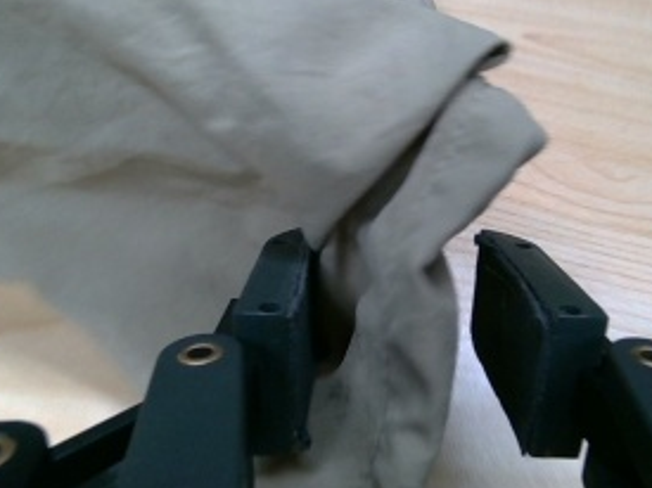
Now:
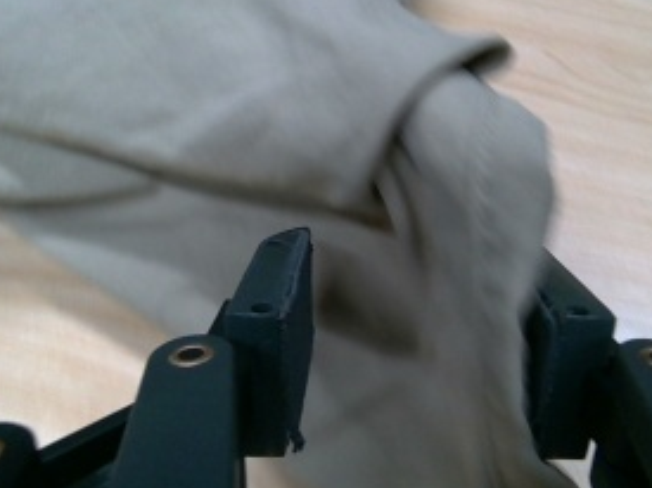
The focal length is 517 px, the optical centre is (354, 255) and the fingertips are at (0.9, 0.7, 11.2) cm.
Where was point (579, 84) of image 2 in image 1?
[551, 185]
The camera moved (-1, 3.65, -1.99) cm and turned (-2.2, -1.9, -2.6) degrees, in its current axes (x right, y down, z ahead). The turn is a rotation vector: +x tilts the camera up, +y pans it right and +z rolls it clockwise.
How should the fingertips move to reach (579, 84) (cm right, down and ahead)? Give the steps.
Match in image 1: (551, 185)
Lens distortion: small
Without the rotation = (551, 185) rotated by (2.2, 1.9, 2.6) degrees = (576, 173)
Parallax in y = 173 - 84 = 89 px
Pixels from centre = 173 - 255 = -82 px
Depth = (focal length × move down - pixels from centre × move ahead) / parallax = (517 × 3.65 - (-82) × (-1.99)) / 89 = (1887.05 - 163.18) / 89 = 1723.87 / 89 = 19.4 cm
Right of the camera = (x - centre x) × depth / focal length = (579 - 354) × 19.4 / 517 = 8.4 cm
Down from the camera = (y - centre y) × depth / focal length = (84 - 255) × 19.4 / 517 = -6.4 cm
Offset = (right, down, depth) - fingertips = (8.4, -6.4, 19.4) - (0.9, 0.7, 11.2) = (7.5, -7.1, 8.2) cm
Would closing now pinch that exact spot? no
